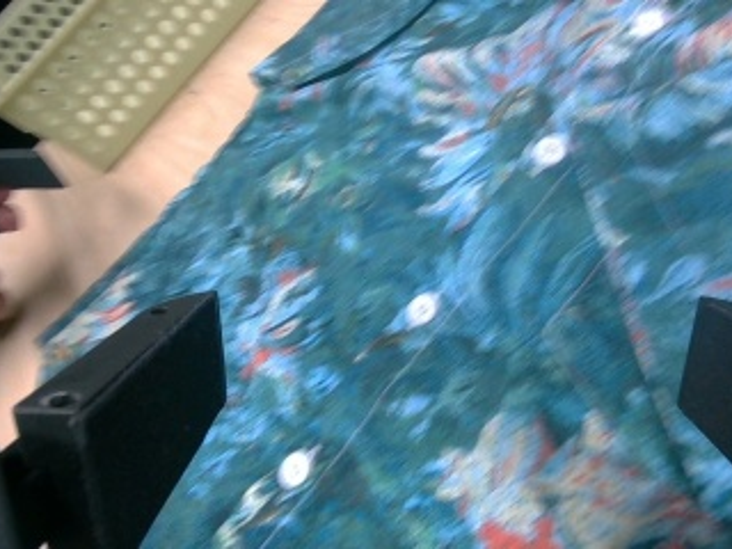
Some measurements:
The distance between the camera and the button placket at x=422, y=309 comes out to one hundred eighty-five millimetres.
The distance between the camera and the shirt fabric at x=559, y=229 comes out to one hundred seventy millimetres.
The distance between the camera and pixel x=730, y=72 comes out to one hundred sixty-four millimetres.
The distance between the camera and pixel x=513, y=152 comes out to one hundred ninety-six millimetres.
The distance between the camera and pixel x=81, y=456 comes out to sixty millimetres.
